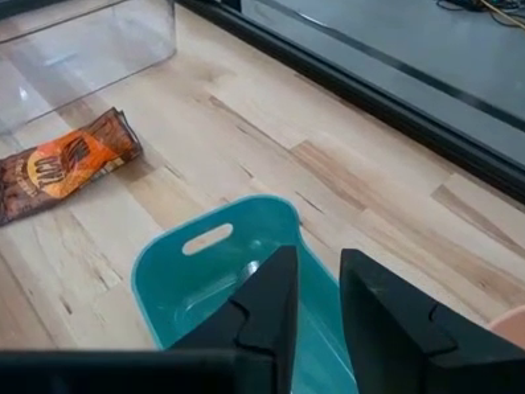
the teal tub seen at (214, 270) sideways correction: left 0.054 m
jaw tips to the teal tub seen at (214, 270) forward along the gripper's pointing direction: 0.151 m
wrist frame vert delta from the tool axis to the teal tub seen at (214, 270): down 0.092 m
